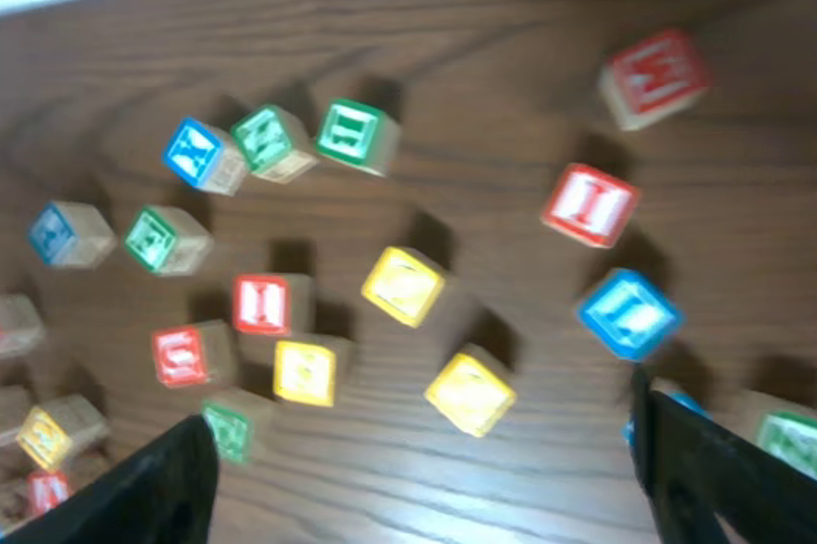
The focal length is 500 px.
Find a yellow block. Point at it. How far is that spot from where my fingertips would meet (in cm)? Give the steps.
Where the fingertips would meet: at (409, 448), depth ≈ 9.5 cm
Yellow block: at (403, 287), depth ≈ 24.9 cm
Forward = object depth - fingertip depth = 24.9 - 9.5 = 15.4 cm
Right of the fingertips ≈ -0.3 cm
Down from the fingertips ≈ -2.3 cm
Straight-line distance = √(forward² + right² + down²) = √(15.4² + (-0.3)² + (-2.3)²) = 15.6 cm
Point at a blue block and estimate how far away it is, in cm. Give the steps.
Position in the image: (193, 152)
Opposite edges: (179, 175), (207, 129)
Size in the image = √((207 - 179)² + (175 - 129)²) = 54 px
Physical size ≈ 3.1 cm
Depth = focal length · physical size / size in the image = 500 · 3.1 / 54 = 28.7 cm
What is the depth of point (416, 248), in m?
0.278
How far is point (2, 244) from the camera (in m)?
0.362
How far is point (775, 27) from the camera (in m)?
0.230
